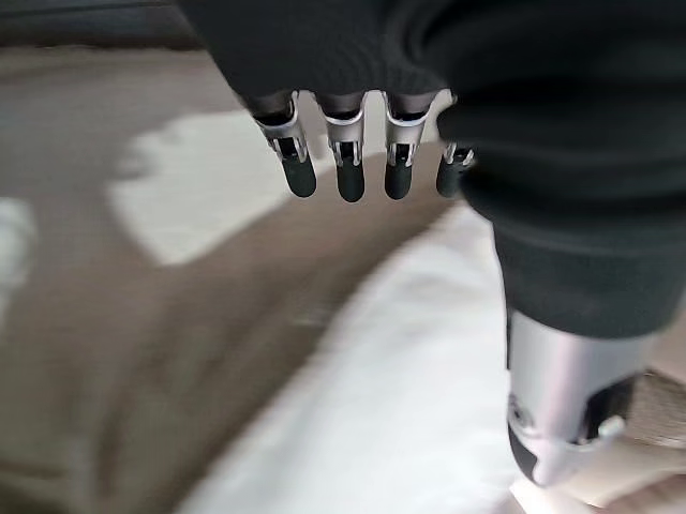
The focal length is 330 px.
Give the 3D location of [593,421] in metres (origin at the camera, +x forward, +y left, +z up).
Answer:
(0.096, -0.069, -0.041)

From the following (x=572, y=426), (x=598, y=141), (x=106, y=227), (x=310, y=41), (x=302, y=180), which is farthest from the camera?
(x=106, y=227)

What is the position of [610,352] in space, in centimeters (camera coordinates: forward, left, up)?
(8.1, -6.2, -1.8)

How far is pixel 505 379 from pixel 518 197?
262 millimetres

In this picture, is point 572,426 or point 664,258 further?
point 572,426

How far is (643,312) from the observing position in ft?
0.245

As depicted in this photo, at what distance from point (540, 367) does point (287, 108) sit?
0.390ft

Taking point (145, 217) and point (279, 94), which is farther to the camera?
point (145, 217)

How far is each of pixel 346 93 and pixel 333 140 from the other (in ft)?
0.264

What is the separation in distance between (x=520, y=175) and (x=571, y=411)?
0.074 meters

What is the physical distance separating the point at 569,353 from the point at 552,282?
23 mm

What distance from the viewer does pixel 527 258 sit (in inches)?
2.94

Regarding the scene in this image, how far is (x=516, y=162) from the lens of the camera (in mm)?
60

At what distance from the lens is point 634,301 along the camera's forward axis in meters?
0.072

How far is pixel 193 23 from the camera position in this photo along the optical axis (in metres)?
0.073

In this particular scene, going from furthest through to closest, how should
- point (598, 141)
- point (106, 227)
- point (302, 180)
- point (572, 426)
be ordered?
point (106, 227), point (302, 180), point (572, 426), point (598, 141)

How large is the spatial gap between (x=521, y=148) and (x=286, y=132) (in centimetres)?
10.2

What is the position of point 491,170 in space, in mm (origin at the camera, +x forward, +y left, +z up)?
(66, -28, 21)

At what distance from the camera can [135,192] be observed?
314 millimetres

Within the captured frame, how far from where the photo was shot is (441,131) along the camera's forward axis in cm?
6.9

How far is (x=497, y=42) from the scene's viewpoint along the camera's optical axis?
0.050m

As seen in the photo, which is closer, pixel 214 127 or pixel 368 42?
pixel 368 42

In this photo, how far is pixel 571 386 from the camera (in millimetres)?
90
